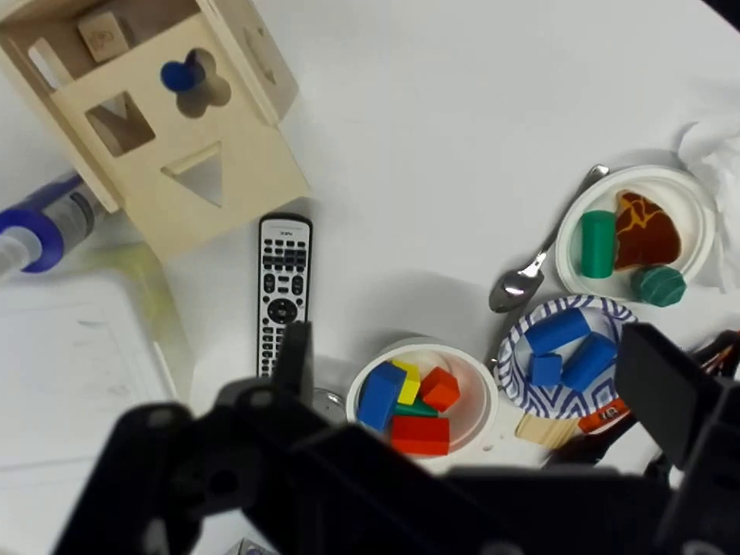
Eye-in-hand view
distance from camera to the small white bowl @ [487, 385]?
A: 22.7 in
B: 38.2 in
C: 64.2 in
A

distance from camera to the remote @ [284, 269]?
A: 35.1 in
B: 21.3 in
B

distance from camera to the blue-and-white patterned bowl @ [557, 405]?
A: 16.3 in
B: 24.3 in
B

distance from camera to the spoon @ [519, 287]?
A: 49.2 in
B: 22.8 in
B

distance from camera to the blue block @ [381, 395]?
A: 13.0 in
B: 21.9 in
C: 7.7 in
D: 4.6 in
B

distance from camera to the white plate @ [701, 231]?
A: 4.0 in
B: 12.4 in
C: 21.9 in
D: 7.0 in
C

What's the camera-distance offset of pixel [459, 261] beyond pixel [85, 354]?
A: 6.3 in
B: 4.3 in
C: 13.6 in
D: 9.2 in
B

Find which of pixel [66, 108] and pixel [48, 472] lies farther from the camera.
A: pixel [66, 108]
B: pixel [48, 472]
B

